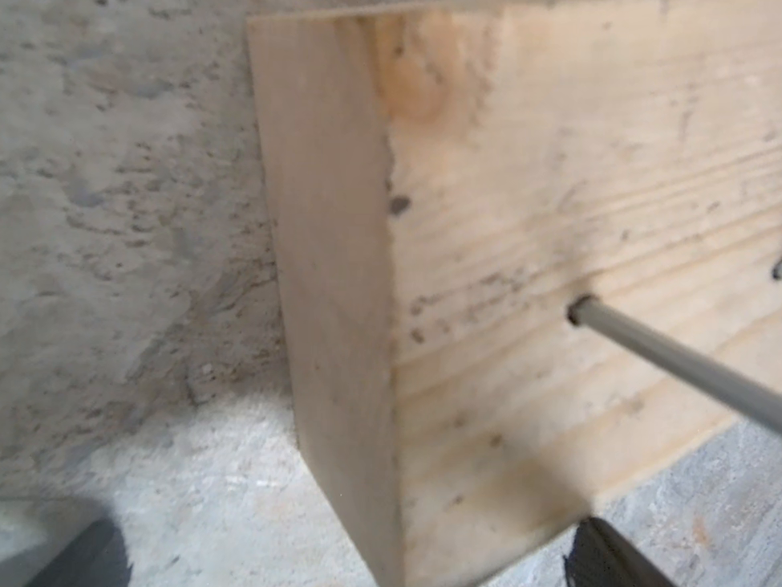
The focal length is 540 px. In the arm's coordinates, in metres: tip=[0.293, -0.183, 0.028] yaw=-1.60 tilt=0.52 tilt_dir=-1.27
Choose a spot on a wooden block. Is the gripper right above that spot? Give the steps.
Wooden block: at (519, 152)
Where the gripper would land: (310, 472)
Offset right in the picture ≈ 0.009 m
Offset up in the picture ≈ 0.066 m
Picture right, in the arm's axes = (cos(yaw), sin(yaw)) = (cos(-1.60), sin(-1.60)) = (-0.029, -1.000)
Picture up, in the arm's axes = (-sin(yaw), cos(yaw)) = (1.000, -0.029)
Move = offset right * picture right + offset up * picture up = 0.009 * (-0.029, -1.000) + 0.066 * (1.000, -0.029) = (0.066, -0.011) m
Goal = tip + move = (0.293, -0.183) + (0.066, -0.011) = (0.359, -0.194) m
Length of the move = sqrt(0.066^2 + (-0.011)^2) = 0.067 m
Lined up (within 0.02 m)? 0.067 >= 0.02, so no
